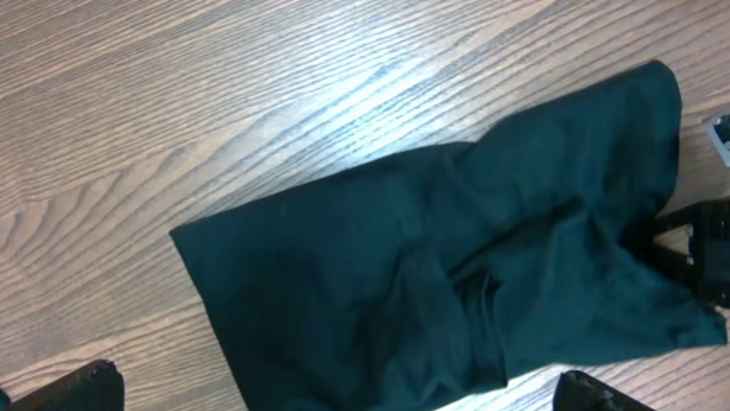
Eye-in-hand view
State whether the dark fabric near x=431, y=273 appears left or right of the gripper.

Right

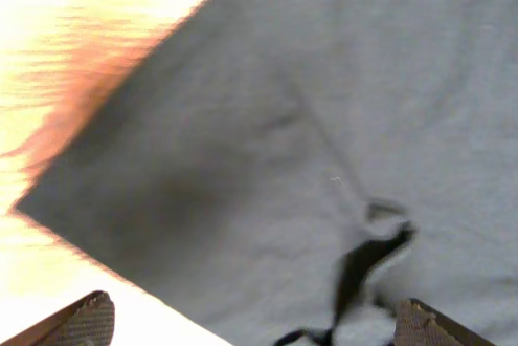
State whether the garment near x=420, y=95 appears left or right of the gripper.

Right

